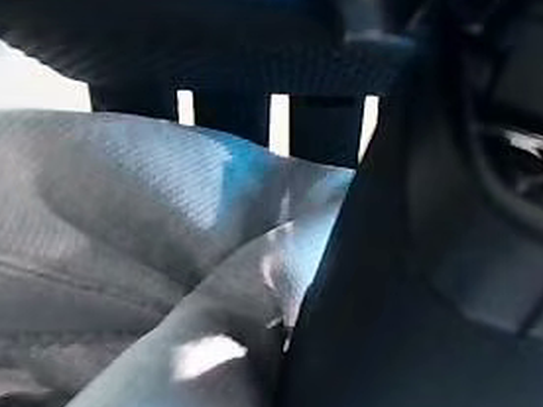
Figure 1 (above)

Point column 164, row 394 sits 3 inches from the camera.
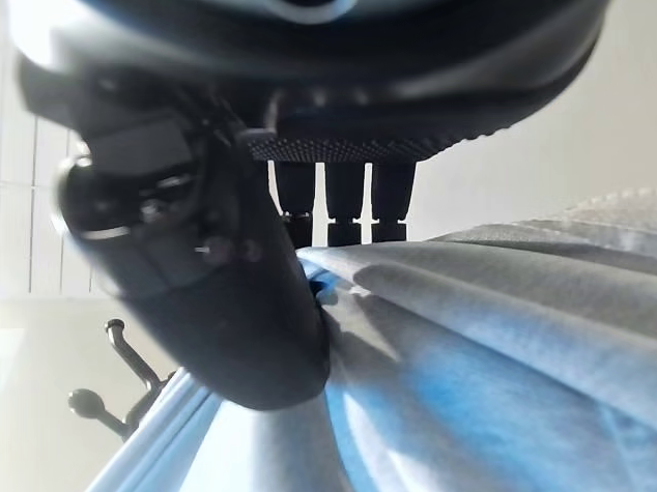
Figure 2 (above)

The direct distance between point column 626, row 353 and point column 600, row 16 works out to 3 inches.
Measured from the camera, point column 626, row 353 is 2 inches away.
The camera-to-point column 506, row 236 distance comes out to 6 inches.
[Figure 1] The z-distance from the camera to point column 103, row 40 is 3 inches.
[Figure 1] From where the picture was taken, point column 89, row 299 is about 3 inches away.
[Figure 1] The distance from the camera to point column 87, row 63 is 3 inches.
